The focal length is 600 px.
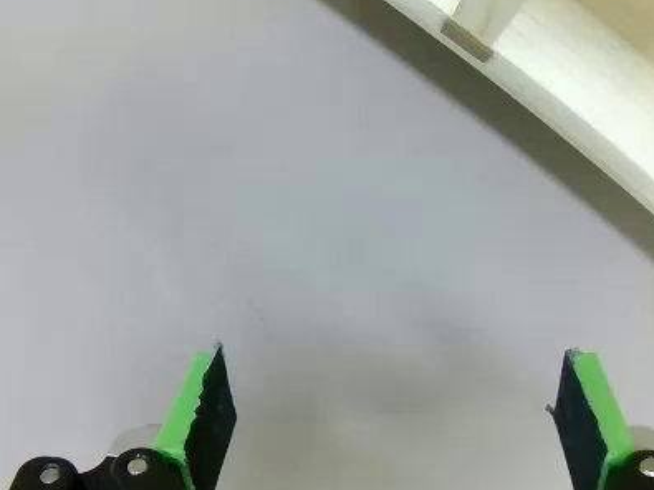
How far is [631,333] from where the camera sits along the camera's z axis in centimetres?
25.9

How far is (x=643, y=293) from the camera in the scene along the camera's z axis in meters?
0.261

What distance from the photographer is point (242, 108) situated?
25.9 cm

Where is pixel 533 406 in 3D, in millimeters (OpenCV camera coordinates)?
(92, 74, 255)

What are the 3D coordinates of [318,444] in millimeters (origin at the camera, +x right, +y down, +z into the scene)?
(-4, 86, 249)

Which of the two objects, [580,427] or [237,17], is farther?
[237,17]

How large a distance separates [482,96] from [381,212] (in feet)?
0.239

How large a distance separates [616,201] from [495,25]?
0.128 meters

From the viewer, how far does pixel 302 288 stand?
0.834 ft

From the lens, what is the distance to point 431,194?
26.0 cm

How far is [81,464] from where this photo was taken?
0.798ft

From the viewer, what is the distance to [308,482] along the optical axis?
248 mm

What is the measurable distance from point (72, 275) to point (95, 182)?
0.042 m

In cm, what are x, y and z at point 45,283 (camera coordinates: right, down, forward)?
(-12.6, 1.9, 24.9)

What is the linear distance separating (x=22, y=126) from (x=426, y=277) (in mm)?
199

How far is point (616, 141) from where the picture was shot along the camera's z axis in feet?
0.633

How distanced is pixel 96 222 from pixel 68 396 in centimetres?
7.8

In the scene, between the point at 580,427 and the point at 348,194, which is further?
the point at 348,194

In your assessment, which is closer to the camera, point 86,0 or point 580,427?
point 580,427

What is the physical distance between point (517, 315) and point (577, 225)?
0.051 m

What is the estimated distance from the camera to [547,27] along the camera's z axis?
19.5 cm
